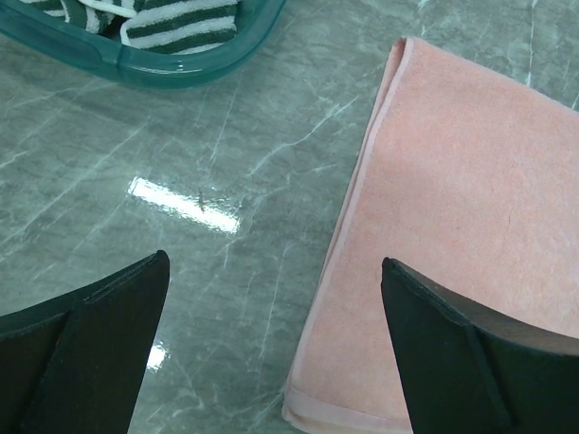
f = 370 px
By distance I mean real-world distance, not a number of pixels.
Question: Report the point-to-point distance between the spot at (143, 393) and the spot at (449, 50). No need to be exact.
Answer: 424 mm

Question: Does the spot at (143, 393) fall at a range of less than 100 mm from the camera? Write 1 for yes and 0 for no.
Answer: 0

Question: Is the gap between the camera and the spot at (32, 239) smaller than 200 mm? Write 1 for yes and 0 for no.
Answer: 0

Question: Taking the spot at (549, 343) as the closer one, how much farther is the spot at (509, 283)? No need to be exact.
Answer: 286 mm

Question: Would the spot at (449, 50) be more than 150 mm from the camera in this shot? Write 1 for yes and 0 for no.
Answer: 1

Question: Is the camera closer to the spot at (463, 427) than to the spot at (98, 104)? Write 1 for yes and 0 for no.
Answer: 1

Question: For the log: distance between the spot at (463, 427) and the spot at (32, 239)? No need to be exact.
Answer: 308 mm

